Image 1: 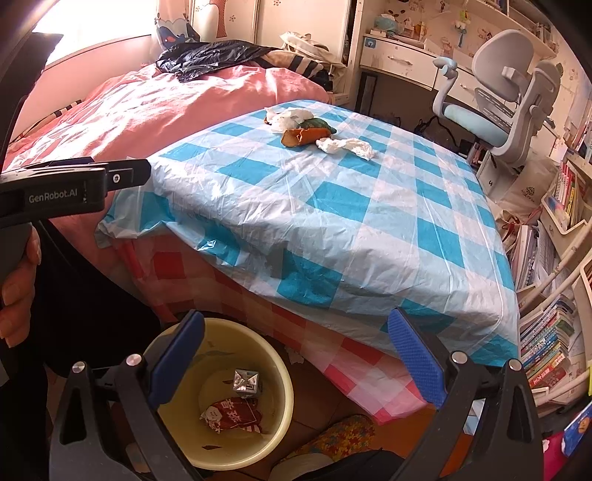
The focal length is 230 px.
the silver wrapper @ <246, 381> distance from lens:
34 cm
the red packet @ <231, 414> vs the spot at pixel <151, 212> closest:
the spot at pixel <151, 212>
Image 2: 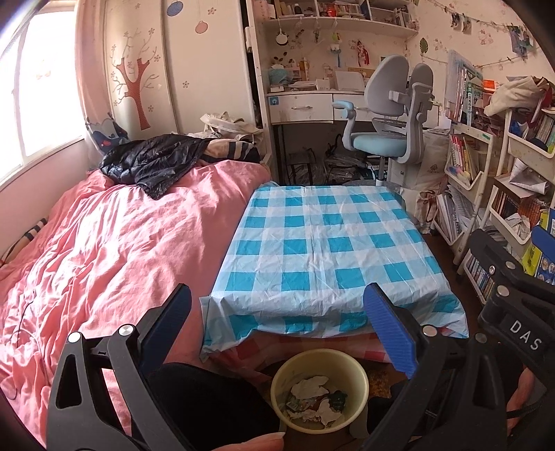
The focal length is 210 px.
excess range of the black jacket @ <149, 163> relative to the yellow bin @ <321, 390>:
38 cm
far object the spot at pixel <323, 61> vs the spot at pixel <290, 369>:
the spot at pixel <323, 61>
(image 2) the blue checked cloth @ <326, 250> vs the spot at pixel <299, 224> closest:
the blue checked cloth @ <326, 250>
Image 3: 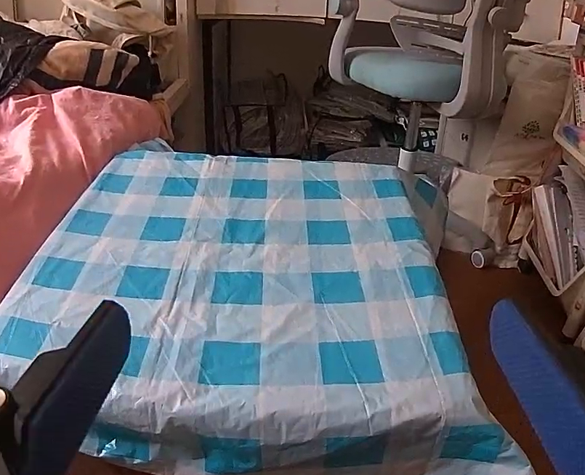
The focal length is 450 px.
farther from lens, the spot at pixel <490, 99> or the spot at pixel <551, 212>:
the spot at pixel <551, 212>
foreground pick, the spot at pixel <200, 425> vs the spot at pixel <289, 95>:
the spot at pixel <200, 425>
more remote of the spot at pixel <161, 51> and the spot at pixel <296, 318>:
the spot at pixel <161, 51>
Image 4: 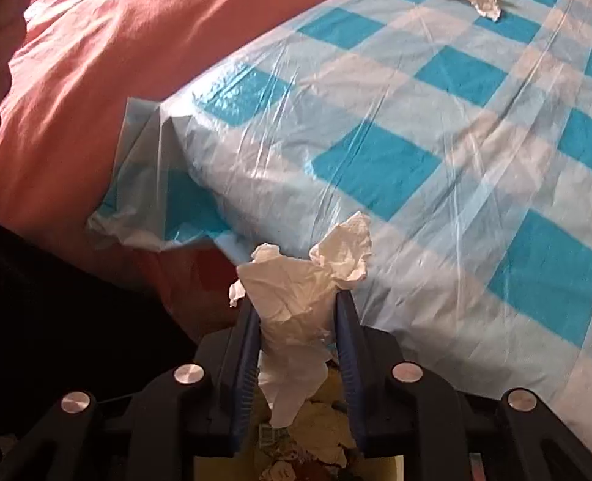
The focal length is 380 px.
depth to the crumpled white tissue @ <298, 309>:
12 cm
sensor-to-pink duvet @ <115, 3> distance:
29 cm
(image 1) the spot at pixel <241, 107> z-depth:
42 cm
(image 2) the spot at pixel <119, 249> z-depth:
47 cm
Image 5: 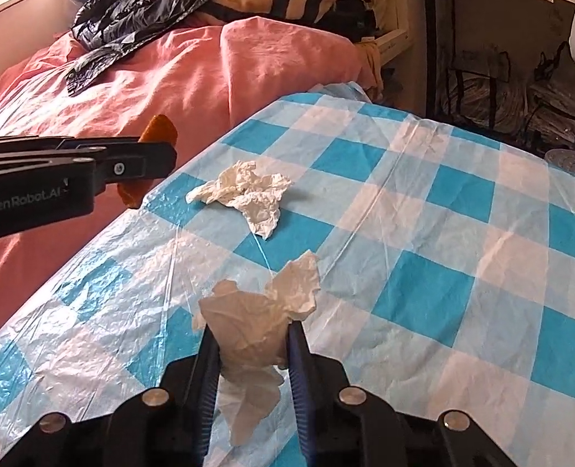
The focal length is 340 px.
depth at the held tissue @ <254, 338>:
11 cm
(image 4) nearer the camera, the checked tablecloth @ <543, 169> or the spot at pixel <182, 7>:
the checked tablecloth @ <543, 169>
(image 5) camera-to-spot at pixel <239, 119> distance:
40 cm
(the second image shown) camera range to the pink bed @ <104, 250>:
48 cm
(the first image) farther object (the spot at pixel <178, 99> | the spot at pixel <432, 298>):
the spot at pixel <178, 99>
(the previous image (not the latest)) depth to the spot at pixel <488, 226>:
16 cm
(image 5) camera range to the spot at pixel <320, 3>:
55 cm
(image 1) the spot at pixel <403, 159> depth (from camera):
33 cm
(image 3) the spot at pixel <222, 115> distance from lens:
163 cm
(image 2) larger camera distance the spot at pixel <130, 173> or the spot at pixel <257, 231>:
the spot at pixel <130, 173>
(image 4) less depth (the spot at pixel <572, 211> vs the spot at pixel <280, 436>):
the spot at pixel <572, 211>
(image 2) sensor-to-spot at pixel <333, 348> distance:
47 cm
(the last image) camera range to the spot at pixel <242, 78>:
42 cm
